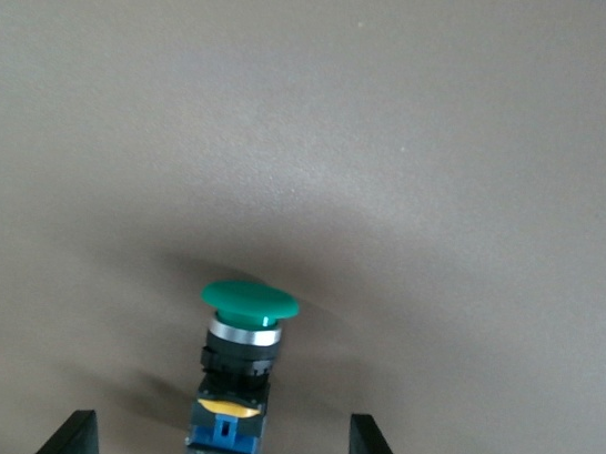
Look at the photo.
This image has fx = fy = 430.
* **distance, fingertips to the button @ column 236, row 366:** 2.2 centimetres.
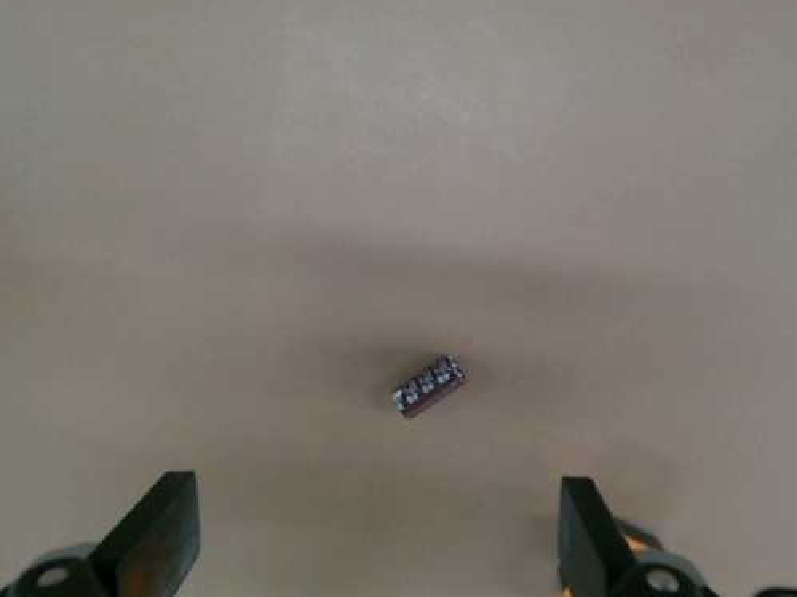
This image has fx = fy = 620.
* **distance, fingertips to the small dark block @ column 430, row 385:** 38.3 centimetres.
